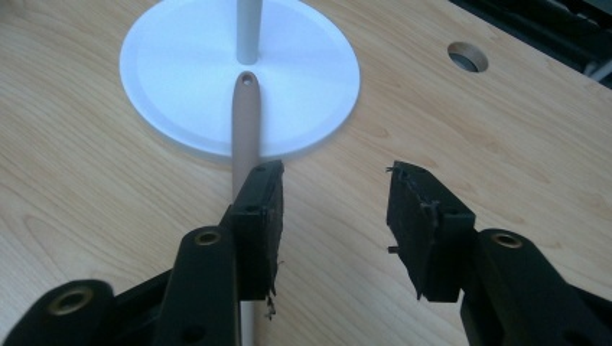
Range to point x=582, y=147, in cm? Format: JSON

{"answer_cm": 32}

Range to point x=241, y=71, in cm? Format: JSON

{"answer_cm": 27}

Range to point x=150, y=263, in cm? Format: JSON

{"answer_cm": 20}

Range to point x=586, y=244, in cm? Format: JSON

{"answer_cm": 26}

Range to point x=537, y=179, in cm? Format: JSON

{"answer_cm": 29}

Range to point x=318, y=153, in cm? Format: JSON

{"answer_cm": 26}

